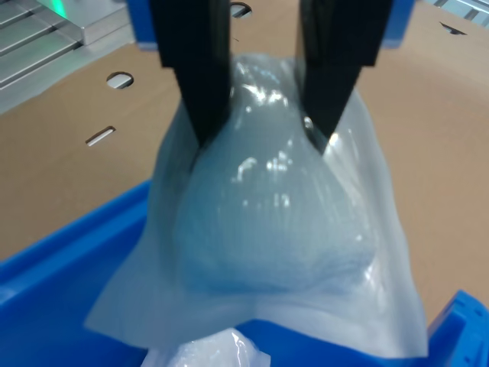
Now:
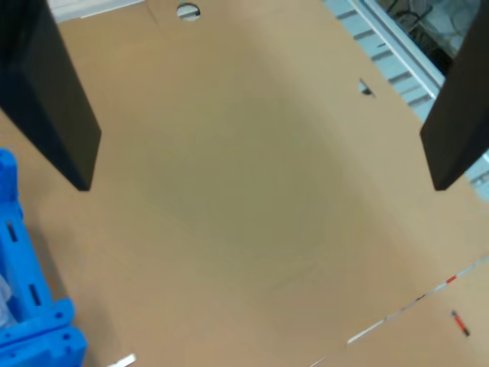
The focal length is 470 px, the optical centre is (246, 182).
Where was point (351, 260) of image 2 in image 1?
out of view
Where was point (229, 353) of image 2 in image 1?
out of view
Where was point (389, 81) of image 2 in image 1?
[465, 18]
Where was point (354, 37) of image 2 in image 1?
out of view
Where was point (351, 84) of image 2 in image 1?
[437, 26]
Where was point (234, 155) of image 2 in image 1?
[387, 122]
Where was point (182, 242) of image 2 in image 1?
[409, 228]
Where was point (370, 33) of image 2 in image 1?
out of view
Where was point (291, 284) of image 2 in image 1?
out of view
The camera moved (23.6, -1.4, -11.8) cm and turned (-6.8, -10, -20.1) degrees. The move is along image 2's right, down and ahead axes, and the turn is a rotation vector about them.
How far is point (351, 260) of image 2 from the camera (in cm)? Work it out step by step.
Same point in image 1: out of view, so can't triangulate
Depth by eye: about 47.7 cm
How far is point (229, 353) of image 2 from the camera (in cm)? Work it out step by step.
Same point in image 1: out of view, so can't triangulate
Depth by eye: about 41.7 cm
